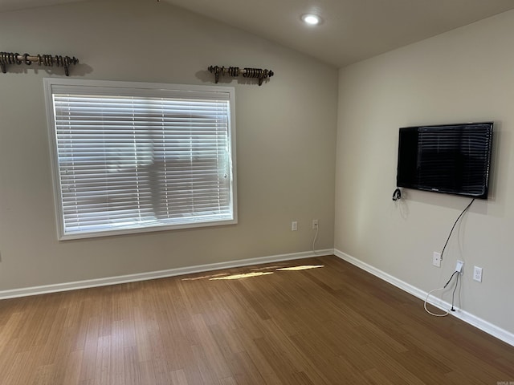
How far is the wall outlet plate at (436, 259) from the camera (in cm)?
287.5
